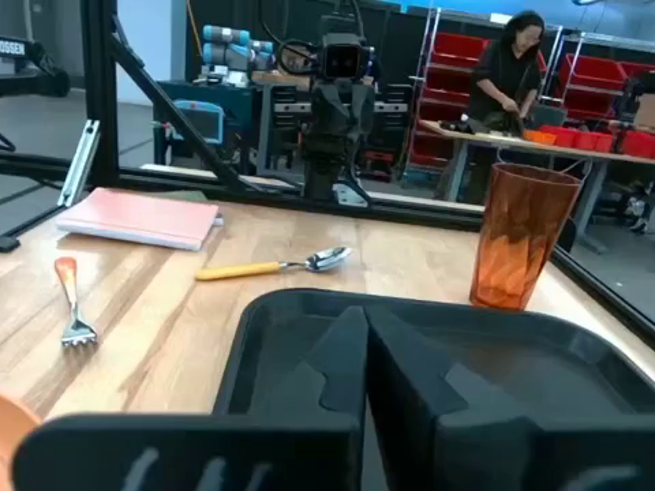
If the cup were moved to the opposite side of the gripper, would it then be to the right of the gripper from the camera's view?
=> No.
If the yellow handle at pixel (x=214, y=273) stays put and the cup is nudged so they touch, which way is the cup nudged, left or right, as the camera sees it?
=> Left.
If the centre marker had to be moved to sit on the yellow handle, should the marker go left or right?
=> Left.
